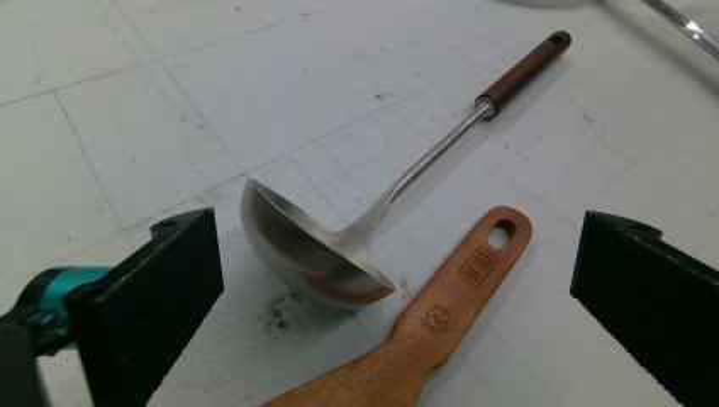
Could you estimate how far the spot at (x=511, y=150) is from the camera?
=> 229mm
I'm wondering how far the ladle bowl at pixel (x=306, y=255) is from the spot at (x=219, y=165).
=> 114mm
If you measured from the camera, would the spot at (x=219, y=165) or the ladle bowl at pixel (x=306, y=255) be closer?
=> The ladle bowl at pixel (x=306, y=255)
whats closer to the camera the spot at (x=670, y=334) or the spot at (x=589, y=82)
=> The spot at (x=670, y=334)
I need to know: is the spot at (x=372, y=141) over 310mm from the camera? Return a boolean.
=> False
Let me know whether the spot at (x=621, y=309) is farther from the camera than 60mm. Return a boolean.
=> True
How far into the scene is the spot at (x=575, y=311), counting from the camera?
=> 169mm
Give an estimate of the distance between the spot at (x=670, y=334) and the spot at (x=575, y=311).
=> 113mm
